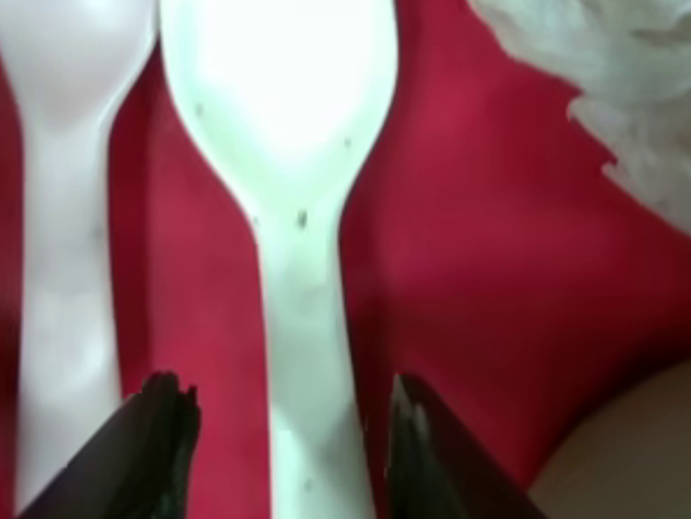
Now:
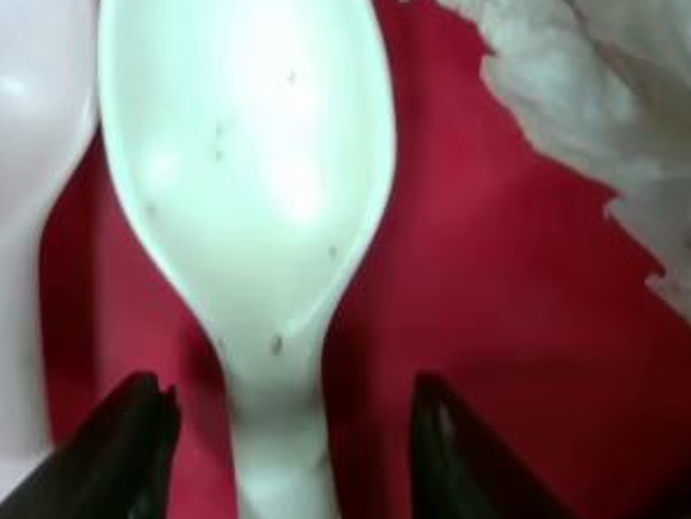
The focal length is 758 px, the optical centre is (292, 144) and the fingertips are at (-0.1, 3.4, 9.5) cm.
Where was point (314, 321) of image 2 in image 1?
[332, 201]
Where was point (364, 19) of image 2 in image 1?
out of view
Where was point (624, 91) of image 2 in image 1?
[576, 4]
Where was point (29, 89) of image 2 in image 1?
[102, 12]
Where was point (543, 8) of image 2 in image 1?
out of view
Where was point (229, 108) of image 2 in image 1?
[265, 25]
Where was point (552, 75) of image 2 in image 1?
out of view
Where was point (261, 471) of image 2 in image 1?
[287, 332]
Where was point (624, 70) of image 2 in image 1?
out of view
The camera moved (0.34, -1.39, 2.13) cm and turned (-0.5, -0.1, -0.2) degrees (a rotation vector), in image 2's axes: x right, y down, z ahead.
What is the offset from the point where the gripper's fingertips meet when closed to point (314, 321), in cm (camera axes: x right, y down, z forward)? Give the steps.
In image 1: (332, 201)
Lens distortion: small
Corrected for the turn = (332, 201) rotated by (0.5, 0.1, 0.2) degrees = (333, 194)
Shift in y = 194 - 321 = -127 px
Pixels from centre = 194 - 144 = 50 px
Depth = (focal length * move down - pixels from centre * move ahead) / shift = (758 * (-1.39) - 50 * 2.13) / (-127) = (-1053.62 - 106.5) / (-127) = -1160.12 / (-127) = 9.1 cm
Right of the camera = (x - centre x) * depth / focal length = (314 - 292) * 9.1 / 758 = 0.3 cm
Down from the camera = (y - centre y) * depth / focal length = (321 - 144) * 9.1 / 758 = 2.1 cm
From the fingertips = (right, down, depth) - fingertips = (0.3, 2.1, 9.1) - (-0.1, 3.4, 9.5) = (0.4, -1.3, -0.4) cm
Is that point where the fingertips would close? maybe
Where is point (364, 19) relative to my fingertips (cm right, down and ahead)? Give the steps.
In image 1: out of view, so can't triangulate
Depth by eye: about 8.2 cm
Right of the camera = (x - centre x) * depth / focal length = (364 - 292) * 8.2 / 758 = 0.8 cm
Down from the camera = (y - centre y) * depth / focal length = (19 - 144) * 8.2 / 758 = -1.4 cm
From the fingertips = (right, down, depth) - fingertips = (0.8, -1.4, 8.2) - (-0.1, 3.4, 9.5) = (0.9, -4.8, -1.3) cm
Is that point where the fingertips would close? no
